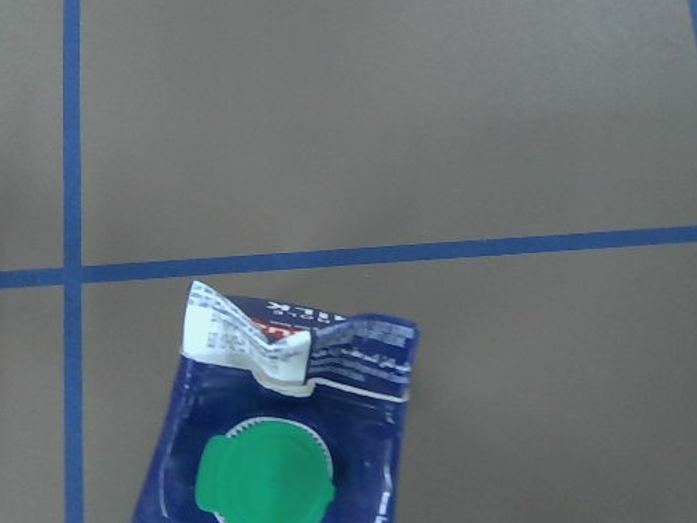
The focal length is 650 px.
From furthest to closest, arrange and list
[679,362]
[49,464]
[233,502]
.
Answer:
[679,362], [49,464], [233,502]

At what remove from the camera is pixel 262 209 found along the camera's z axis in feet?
1.28

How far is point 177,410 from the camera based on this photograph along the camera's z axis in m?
0.18

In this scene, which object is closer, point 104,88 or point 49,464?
point 49,464

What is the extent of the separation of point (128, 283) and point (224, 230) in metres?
0.06

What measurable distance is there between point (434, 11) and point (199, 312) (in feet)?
1.01

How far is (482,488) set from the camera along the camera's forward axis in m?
0.38

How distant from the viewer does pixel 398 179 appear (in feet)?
1.30

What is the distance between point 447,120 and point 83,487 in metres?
0.30

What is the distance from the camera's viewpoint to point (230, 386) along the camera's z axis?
0.18m

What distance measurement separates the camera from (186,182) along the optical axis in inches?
15.31

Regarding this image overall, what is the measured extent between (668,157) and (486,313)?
15.4 centimetres

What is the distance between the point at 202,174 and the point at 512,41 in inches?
8.41

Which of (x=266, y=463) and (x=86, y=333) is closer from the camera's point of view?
(x=266, y=463)

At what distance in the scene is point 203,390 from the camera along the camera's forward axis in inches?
7.11

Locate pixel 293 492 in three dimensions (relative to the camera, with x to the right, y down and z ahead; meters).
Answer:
(-0.015, 0.062, 0.177)

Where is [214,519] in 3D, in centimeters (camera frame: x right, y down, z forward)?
(-3.7, 7.0, 18.0)

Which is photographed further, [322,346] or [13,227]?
[13,227]

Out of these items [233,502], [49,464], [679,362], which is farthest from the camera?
[679,362]

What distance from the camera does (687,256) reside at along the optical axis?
399 millimetres

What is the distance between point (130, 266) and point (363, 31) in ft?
0.67

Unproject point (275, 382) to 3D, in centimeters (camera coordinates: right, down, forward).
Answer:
(-2.1, 3.4, 18.4)

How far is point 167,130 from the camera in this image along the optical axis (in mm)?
393
